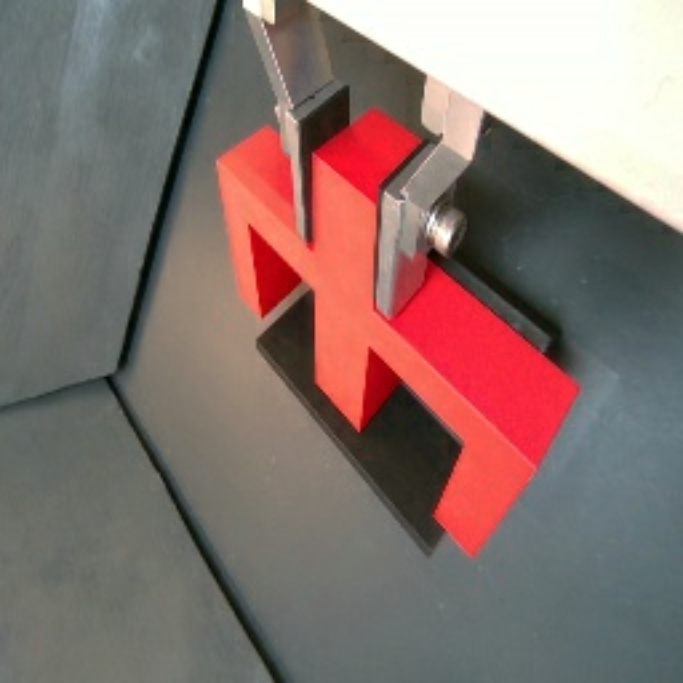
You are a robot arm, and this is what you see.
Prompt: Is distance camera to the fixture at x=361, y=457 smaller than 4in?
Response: Nope.

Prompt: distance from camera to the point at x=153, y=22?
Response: ~277mm.

